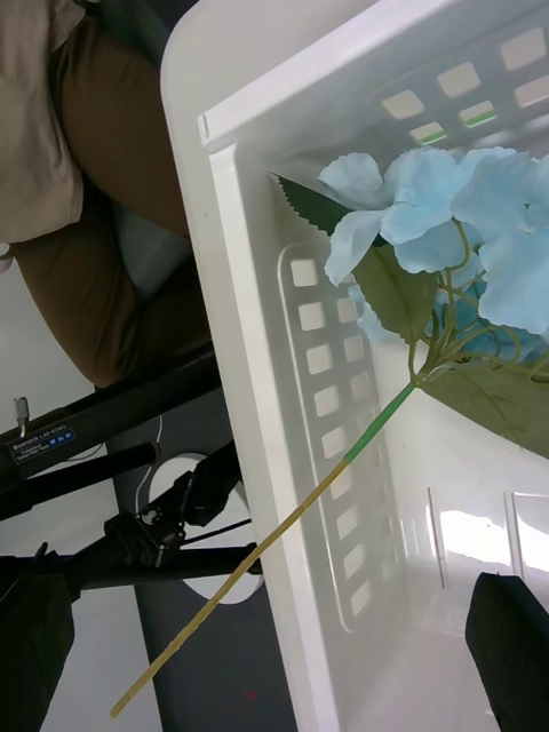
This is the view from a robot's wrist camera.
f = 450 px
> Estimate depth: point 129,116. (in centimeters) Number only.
68.5
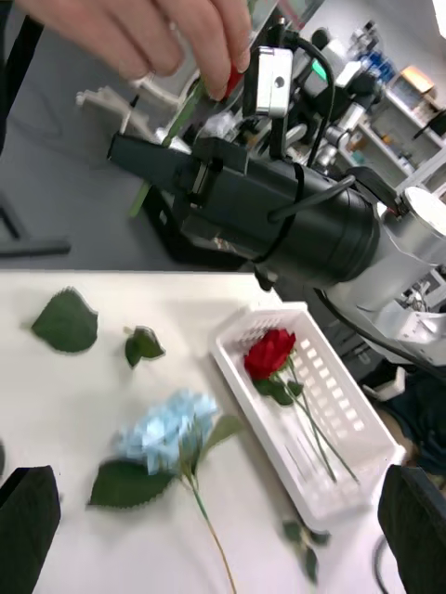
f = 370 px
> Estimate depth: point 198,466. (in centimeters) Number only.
50.5
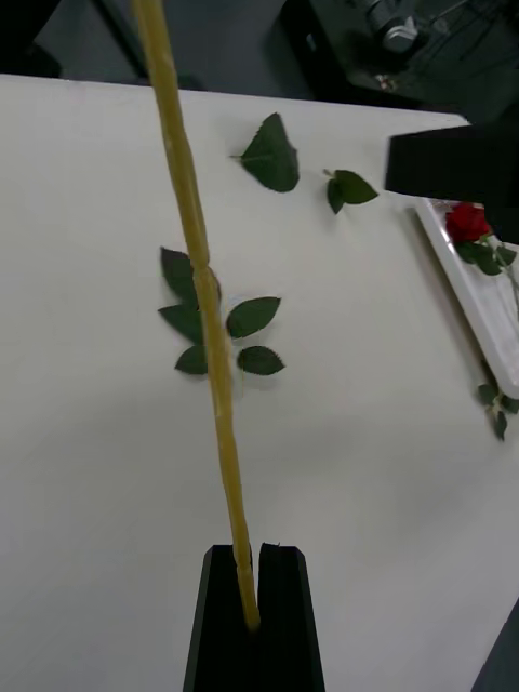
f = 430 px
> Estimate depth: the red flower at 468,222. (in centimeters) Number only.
66.9
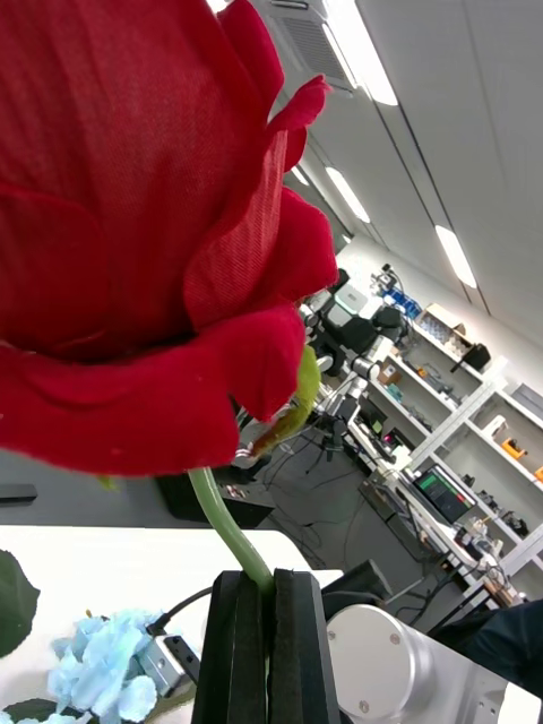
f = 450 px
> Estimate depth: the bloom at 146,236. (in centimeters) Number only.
9.0
